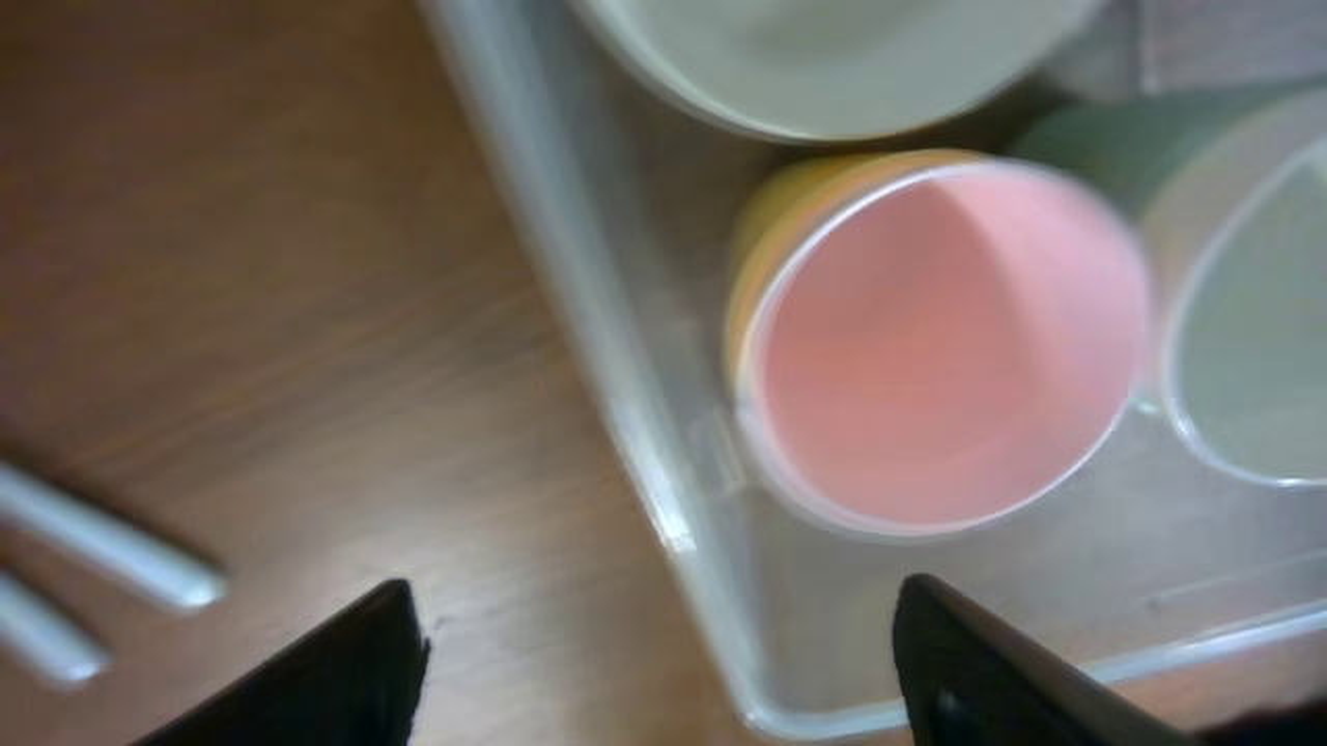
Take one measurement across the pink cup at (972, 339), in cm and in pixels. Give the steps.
Actual size: about 7.9 cm
Edges: (739, 417), (1146, 281)
Size in pixels = sqrt((1146 - 739)^2 + (417 - 281)^2) = 429 px
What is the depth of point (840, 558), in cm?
28.3
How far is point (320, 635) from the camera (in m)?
0.075
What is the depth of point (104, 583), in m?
0.286
